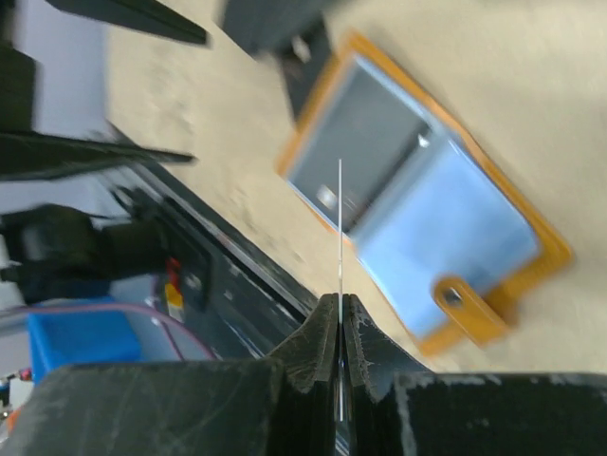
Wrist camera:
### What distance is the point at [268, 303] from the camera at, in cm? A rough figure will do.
35 centimeters

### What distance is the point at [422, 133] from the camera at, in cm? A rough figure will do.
20 centimeters

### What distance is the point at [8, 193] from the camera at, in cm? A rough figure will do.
64 centimeters

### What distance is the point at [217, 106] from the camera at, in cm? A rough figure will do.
38 centimeters

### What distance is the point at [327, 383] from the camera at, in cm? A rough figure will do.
7 centimeters

